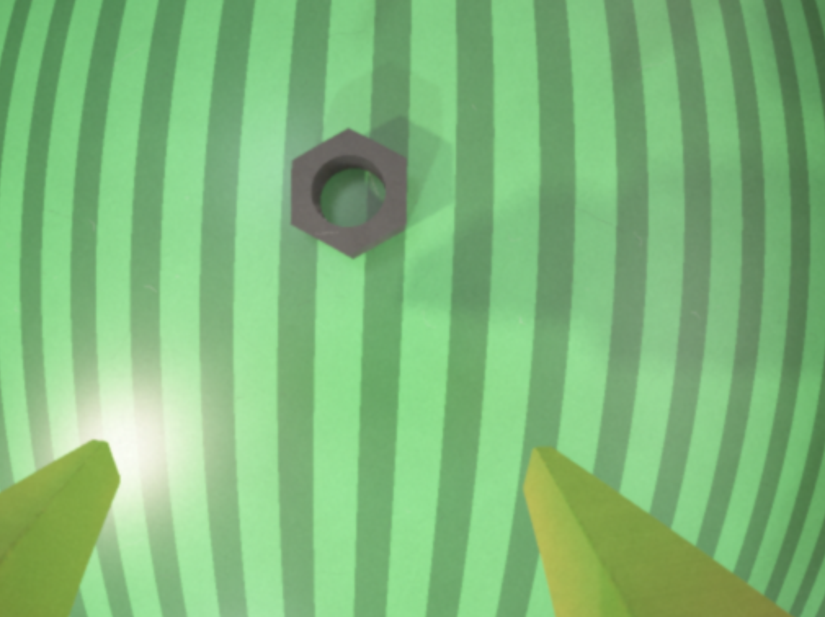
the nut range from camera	13.3 centimeters
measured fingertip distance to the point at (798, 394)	19.0 centimeters
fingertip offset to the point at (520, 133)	5.8 centimeters right / 5.7 centimeters up / 8.9 centimeters forward
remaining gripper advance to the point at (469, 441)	5.7 centimeters
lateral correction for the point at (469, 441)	Right
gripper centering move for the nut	0.2 centimeters right / 4.7 centimeters up
